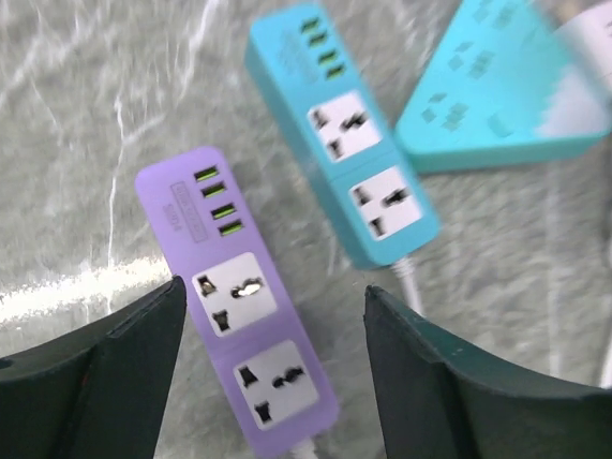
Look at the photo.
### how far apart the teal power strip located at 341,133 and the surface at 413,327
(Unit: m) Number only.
0.159

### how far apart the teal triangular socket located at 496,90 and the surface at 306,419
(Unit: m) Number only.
0.222

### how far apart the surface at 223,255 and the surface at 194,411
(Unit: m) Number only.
0.089

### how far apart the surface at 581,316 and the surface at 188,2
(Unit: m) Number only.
0.335

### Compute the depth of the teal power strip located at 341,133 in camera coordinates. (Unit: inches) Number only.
9.5

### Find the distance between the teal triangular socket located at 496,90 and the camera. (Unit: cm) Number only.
26.2

